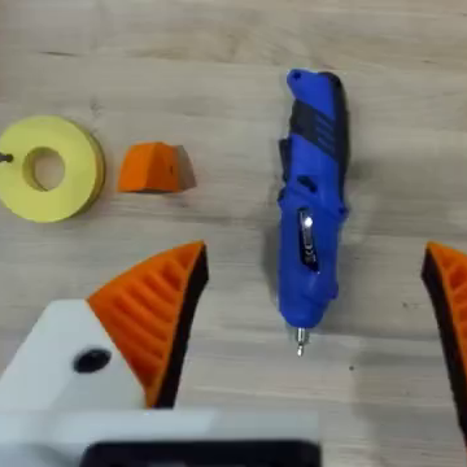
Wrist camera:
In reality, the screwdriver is two inches wide.
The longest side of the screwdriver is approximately eight inches.
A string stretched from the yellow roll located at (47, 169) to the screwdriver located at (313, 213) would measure nine inches.
